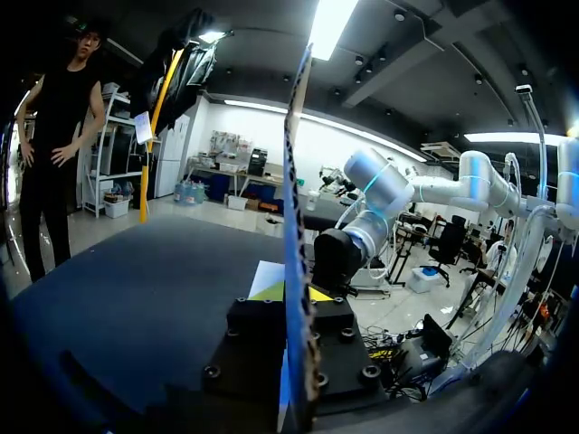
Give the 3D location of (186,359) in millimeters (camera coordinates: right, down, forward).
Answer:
(-143, 203, 174)

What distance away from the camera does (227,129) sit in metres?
4.59

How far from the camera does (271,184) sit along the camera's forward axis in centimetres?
447.8

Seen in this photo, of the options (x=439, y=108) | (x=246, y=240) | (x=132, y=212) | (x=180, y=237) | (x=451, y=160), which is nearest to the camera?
(x=180, y=237)

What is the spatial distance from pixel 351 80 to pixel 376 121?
153.4 cm

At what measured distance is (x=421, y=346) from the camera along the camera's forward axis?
669 millimetres

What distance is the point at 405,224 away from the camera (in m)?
1.97

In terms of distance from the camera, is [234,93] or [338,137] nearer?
[234,93]

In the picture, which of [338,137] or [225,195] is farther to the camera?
[338,137]

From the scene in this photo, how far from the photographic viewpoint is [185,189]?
335.1 cm

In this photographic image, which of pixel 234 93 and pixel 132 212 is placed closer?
pixel 132 212

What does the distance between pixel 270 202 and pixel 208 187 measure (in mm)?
1537

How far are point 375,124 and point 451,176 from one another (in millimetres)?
3680

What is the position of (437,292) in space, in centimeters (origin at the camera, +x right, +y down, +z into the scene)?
(209.2, 115.0, 195.5)

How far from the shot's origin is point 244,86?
12.998 ft

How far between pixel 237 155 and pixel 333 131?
8.624 ft

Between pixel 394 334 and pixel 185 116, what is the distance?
204.66 inches

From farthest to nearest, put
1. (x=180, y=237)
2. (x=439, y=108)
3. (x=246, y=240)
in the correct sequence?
(x=439, y=108) > (x=246, y=240) > (x=180, y=237)

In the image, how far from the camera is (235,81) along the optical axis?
3911 millimetres

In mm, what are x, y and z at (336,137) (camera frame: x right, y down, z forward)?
(1239, -2008, 4785)

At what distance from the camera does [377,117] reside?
425.8 cm

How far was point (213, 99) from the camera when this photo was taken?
171.51 inches

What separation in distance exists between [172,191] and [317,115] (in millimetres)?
4003
